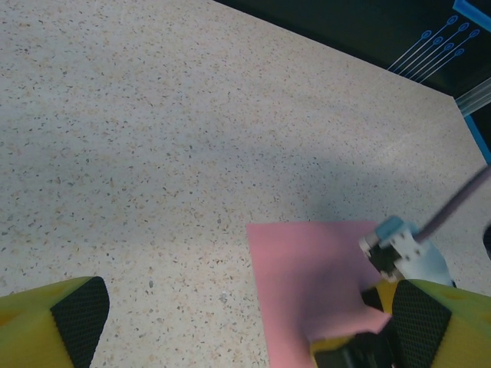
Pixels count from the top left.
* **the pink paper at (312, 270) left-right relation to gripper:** Right
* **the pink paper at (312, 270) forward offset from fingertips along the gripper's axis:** 17.5 cm
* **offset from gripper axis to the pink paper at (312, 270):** Right by 6.7 cm; down by 15.4 cm
